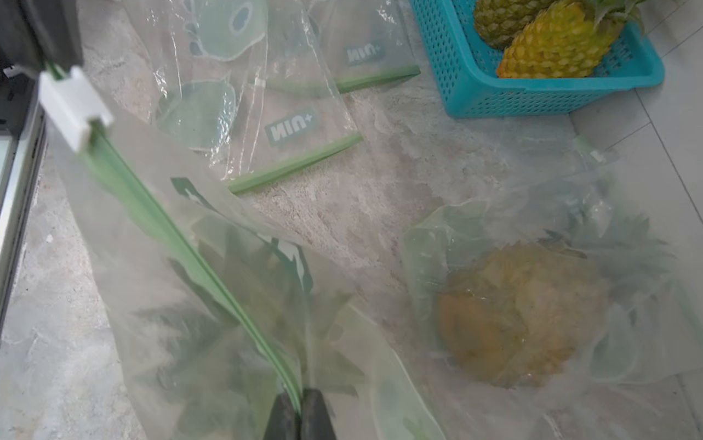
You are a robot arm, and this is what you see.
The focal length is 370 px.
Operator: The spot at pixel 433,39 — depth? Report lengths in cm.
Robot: Relative to the camera, the spot at pixel 433,39 sits at a depth of 53.2 cm.
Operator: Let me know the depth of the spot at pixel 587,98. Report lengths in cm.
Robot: The range from the camera to the spot at pixel 587,98 is 51.5 cm.
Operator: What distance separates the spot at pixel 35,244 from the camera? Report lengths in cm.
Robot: The spot at pixel 35,244 sits 34.3 cm from the camera.
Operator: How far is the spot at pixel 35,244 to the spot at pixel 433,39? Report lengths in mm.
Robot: The direct distance between the spot at pixel 35,244 and the spot at pixel 433,39 works out to 548 mm.
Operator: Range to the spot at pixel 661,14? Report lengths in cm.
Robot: The spot at pixel 661,14 is at a depth of 46.6 cm.
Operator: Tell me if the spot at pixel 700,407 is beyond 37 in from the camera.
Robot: no
